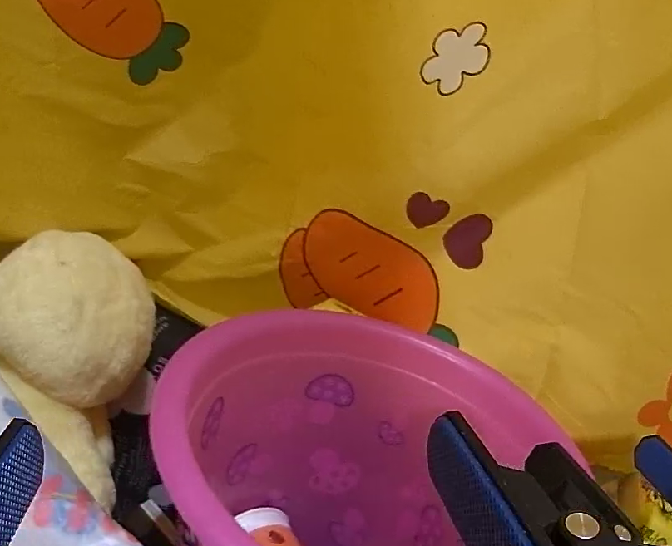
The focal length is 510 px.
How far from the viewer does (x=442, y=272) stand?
456 mm

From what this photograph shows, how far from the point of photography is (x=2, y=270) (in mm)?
319

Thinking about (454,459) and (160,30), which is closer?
(454,459)

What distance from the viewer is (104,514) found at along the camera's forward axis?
0.207 meters

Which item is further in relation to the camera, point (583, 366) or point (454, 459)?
point (583, 366)

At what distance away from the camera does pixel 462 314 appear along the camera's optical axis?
452 mm

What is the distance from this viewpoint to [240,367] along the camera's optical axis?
11.59 inches

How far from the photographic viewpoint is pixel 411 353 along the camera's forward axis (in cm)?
34.8

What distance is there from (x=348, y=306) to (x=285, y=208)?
11.4 cm

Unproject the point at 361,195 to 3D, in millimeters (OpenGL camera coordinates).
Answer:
(23, 66, -433)

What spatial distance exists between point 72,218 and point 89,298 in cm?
14.9

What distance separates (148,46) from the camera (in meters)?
0.403

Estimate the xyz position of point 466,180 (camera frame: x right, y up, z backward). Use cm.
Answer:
(10.8, 7.5, -40.2)

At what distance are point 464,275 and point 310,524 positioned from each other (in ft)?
0.826

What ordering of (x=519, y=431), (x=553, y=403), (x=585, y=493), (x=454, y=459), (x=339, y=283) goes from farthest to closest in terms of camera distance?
1. (x=339, y=283)
2. (x=553, y=403)
3. (x=519, y=431)
4. (x=585, y=493)
5. (x=454, y=459)

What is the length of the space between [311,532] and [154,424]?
0.822 ft

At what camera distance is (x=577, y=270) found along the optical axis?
1.296 ft

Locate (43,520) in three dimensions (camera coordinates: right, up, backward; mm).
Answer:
(-131, -117, -187)

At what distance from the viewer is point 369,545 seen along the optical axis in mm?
374

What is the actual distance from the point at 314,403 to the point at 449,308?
17.1 centimetres

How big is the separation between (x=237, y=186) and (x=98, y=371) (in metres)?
0.254

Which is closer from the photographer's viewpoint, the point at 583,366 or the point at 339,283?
the point at 583,366

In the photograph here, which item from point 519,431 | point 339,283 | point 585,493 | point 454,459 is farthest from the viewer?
point 339,283
